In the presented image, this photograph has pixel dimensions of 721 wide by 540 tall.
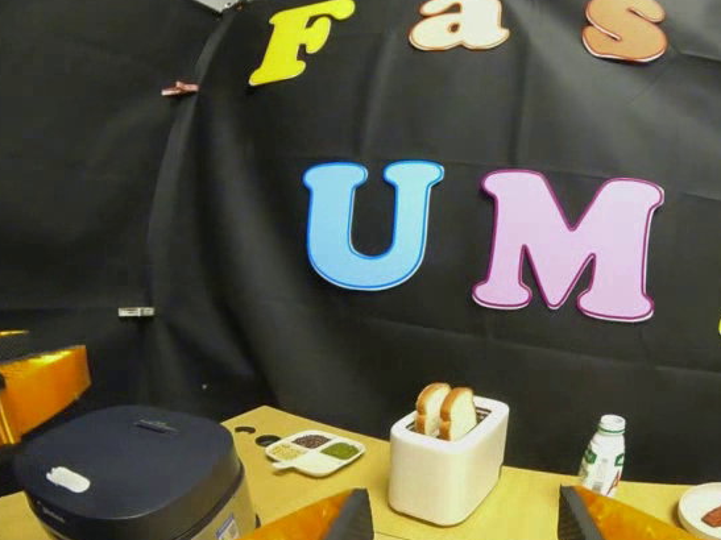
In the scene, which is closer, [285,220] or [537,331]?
[537,331]

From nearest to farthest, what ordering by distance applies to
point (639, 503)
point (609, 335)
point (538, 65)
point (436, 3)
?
point (639, 503) < point (609, 335) < point (538, 65) < point (436, 3)

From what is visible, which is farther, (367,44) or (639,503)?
(367,44)

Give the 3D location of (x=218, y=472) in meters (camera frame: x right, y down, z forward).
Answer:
(-0.151, 0.211, 0.349)

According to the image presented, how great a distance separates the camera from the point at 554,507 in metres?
0.53

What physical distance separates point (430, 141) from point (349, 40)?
1.479 ft

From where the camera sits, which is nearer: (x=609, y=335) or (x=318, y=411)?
(x=609, y=335)

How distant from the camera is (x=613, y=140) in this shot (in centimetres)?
70.5

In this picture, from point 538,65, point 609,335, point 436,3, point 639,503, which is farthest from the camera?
point 436,3

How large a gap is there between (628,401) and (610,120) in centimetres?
66.4

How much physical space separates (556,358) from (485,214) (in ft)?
1.19

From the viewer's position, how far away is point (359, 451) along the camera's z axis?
29.12 inches

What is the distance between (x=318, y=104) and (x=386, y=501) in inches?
39.39

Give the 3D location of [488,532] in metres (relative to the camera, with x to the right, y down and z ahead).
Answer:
(0.164, 0.441, 0.487)

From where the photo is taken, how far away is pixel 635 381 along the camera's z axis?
0.66 metres

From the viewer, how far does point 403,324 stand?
884 mm

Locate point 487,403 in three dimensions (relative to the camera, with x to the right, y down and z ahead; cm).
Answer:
(20.6, 25.6, 65.1)

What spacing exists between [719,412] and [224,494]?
0.88 metres

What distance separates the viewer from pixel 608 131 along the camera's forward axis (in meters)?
0.71

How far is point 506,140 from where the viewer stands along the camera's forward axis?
2.646 feet

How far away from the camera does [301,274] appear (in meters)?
0.98

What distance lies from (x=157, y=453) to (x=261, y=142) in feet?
3.04

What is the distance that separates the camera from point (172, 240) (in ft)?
3.27
